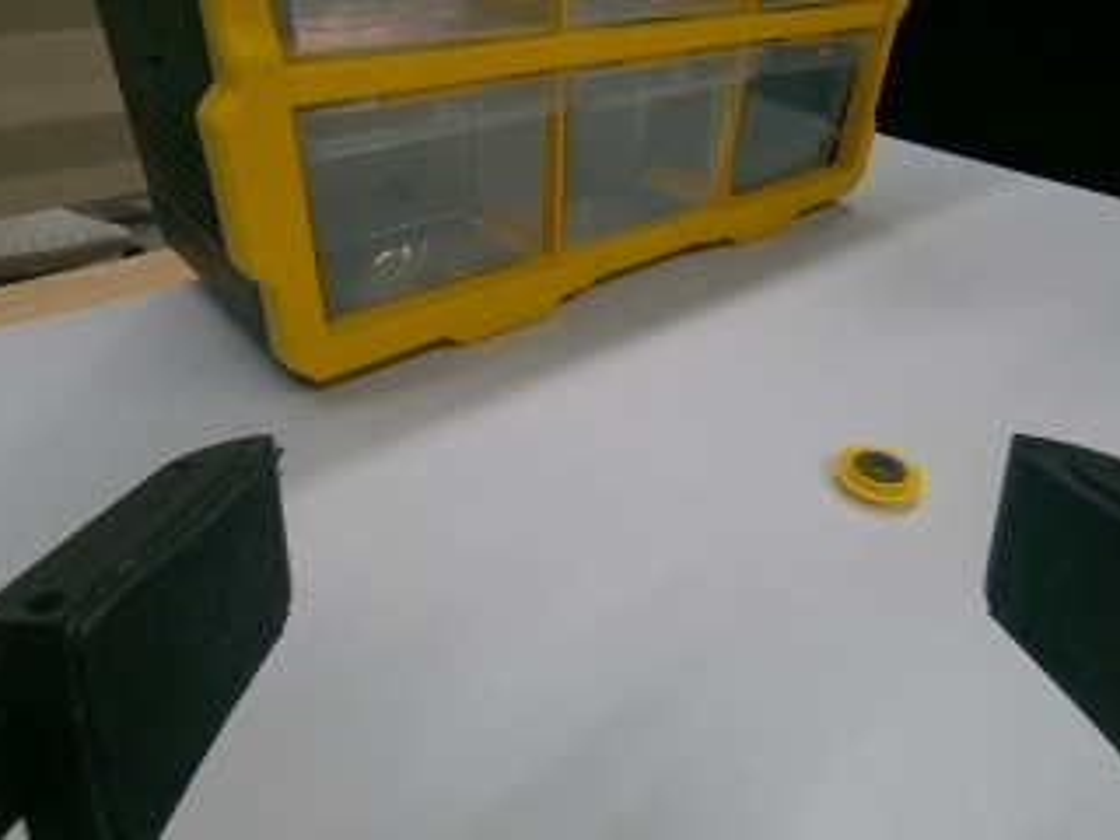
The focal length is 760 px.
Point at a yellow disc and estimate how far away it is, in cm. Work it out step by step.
Position in the image: (880, 477)
Edge pixels: (839, 468), (921, 485)
Size in the image = √((921 - 839)² + (485 - 468)²) = 84 px
True size ≈ 2.8 cm
Distance = focal length × true size / size in the image = 760 × 2.8 / 84 = 25.3 cm
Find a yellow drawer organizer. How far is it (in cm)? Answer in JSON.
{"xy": [425, 159], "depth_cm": 29.5}
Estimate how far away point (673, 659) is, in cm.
20.6
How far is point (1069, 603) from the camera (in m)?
0.073
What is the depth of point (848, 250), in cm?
44.0
